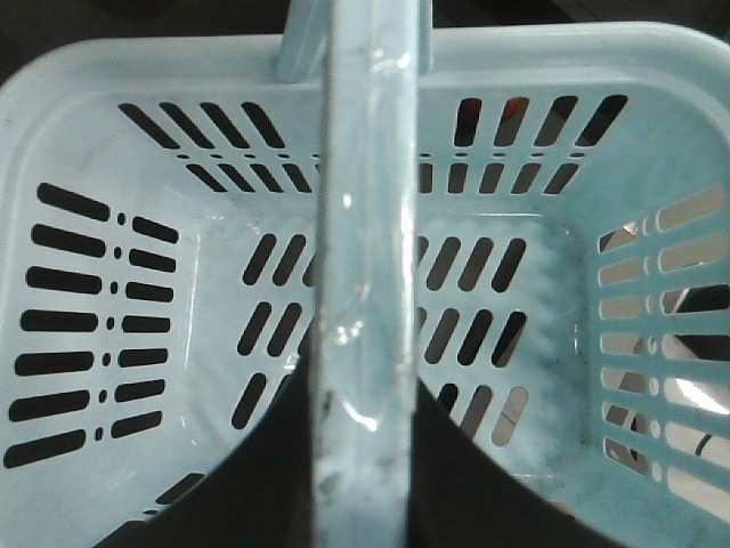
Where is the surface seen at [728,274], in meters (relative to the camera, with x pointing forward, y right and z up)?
(0.191, 0.127, -0.008)

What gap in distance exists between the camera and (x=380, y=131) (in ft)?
0.282

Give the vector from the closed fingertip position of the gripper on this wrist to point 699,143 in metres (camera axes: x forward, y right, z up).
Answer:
(0.067, 0.114, 0.065)

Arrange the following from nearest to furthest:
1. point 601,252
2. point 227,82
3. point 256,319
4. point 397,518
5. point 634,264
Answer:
1. point 397,518
2. point 227,82
3. point 634,264
4. point 601,252
5. point 256,319

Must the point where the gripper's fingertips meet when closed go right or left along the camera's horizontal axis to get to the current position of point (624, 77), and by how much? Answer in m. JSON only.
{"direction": "right", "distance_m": 0.088}

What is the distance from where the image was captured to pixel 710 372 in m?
0.202

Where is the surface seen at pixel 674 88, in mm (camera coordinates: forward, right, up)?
(180, 103, 51)

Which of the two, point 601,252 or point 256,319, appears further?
point 256,319

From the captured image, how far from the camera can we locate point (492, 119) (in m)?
0.216

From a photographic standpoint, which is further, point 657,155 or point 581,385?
point 581,385

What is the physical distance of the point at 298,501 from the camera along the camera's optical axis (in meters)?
0.070

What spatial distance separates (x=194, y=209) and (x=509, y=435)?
0.213m

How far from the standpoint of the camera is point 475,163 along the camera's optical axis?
260mm

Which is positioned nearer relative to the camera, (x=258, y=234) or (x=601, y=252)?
(x=601, y=252)

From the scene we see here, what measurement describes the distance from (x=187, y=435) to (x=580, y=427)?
0.209m

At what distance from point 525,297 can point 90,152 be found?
0.224m

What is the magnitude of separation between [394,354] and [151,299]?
254mm

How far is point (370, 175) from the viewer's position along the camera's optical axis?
0.085 m

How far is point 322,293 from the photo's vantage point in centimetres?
8.0

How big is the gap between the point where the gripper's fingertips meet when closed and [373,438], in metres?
0.047

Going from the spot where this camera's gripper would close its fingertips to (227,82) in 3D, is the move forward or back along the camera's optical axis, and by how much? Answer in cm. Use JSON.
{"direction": "forward", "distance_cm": 8.4}

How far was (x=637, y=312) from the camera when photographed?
25.3cm

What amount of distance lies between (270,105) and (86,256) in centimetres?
11.4

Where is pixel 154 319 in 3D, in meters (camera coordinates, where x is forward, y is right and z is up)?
(0.306, -0.106, -0.037)

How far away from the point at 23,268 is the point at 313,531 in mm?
201

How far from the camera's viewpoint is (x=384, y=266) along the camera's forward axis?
0.267 feet

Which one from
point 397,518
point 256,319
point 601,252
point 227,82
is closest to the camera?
point 397,518
